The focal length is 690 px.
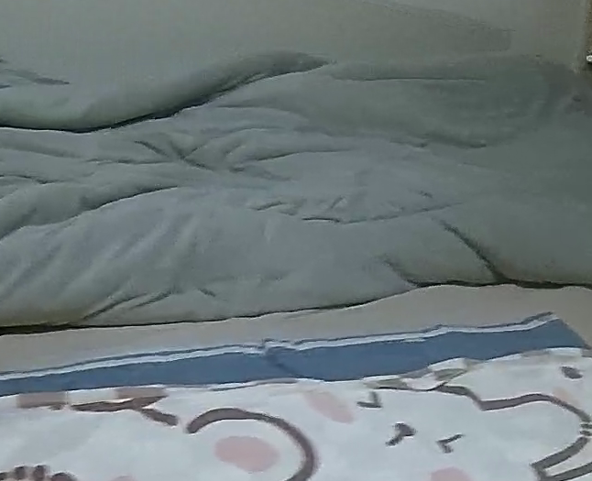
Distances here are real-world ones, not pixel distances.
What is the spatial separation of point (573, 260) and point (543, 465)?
529mm

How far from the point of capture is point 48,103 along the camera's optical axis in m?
0.945

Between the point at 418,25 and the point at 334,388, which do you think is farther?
the point at 418,25

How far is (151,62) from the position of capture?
45.01 inches

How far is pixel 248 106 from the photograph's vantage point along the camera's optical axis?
43.04 inches

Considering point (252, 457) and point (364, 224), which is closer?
point (252, 457)

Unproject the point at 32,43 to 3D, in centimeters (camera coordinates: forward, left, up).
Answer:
(109.6, 43.0, 36.3)

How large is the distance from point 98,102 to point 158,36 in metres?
0.251

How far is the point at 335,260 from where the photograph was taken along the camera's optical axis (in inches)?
32.88

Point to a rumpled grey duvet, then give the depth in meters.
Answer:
[169,186], 0.851 meters

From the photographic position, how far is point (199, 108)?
1.077m

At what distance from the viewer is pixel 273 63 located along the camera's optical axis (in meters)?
1.166

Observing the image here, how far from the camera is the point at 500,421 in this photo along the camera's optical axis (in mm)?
599

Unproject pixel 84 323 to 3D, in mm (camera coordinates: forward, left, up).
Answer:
(696, 221, -83)

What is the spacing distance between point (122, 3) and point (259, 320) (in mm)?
688

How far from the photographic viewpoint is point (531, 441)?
57.9 cm

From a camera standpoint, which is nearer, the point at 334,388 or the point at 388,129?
the point at 334,388

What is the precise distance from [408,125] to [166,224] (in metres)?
0.536
